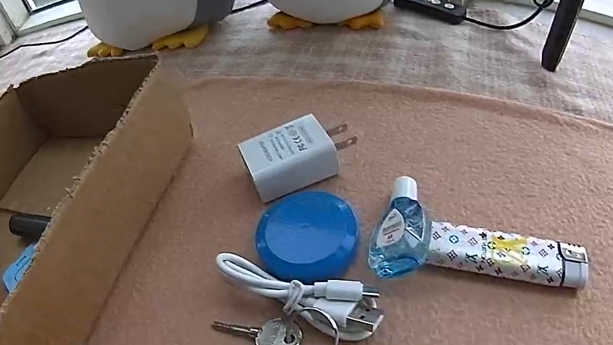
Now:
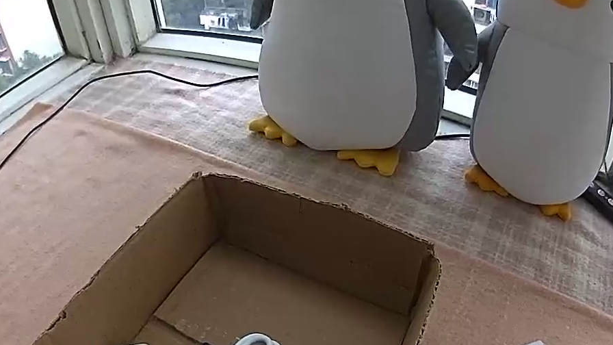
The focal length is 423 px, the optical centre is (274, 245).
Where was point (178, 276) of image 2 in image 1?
[15, 173]
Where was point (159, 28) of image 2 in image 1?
[30, 11]
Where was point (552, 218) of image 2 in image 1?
[362, 29]
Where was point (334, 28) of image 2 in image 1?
out of view
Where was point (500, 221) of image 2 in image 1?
[300, 46]
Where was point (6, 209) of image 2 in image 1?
out of view
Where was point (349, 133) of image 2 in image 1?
[152, 24]
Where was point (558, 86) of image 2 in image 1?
out of view
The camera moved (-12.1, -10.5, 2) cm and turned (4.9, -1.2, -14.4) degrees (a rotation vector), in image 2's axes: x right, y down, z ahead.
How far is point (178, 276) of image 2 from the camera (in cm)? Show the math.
Same point in image 1: (15, 173)
Lens distortion: too large to triangulate
Depth by eye ≈ 28.7 cm
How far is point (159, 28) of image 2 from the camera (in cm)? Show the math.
Same point in image 1: (30, 11)
Lens distortion: too large to triangulate
Depth by eye ≈ 59.0 cm
